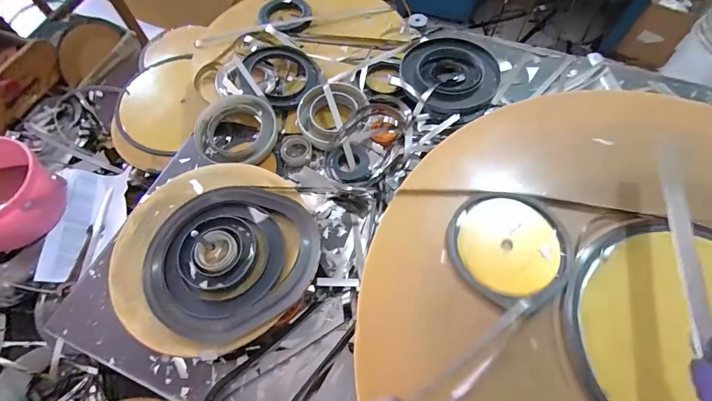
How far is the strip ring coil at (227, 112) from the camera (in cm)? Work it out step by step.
Edge pixels: (193, 131), (278, 131)
Real size ≈ 15.3 cm
Size in pixels = 278 - 193 = 85 px
Focal length ≈ 370 px
Distance = focal length * real size / size in pixels = 370 * 15.3 / 85 = 66.6 cm
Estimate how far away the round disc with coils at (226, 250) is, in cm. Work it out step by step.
Edge pixels: (110, 260), (319, 260)
Real size ≈ 30.5 cm
Size in pixels = 319 - 110 = 209 px
Distance = focal length * real size / size in pixels = 370 * 30.5 / 209 = 54.0 cm
